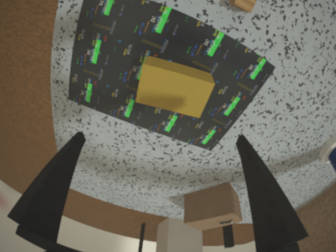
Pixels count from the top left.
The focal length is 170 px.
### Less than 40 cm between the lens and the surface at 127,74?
Yes

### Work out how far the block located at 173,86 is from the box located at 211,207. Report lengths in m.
About 0.285 m, straight-line.

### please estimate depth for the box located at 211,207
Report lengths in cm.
That's 32.5 cm.

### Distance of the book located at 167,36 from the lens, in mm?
I'd estimate 149 mm.

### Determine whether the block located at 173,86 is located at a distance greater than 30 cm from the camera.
No

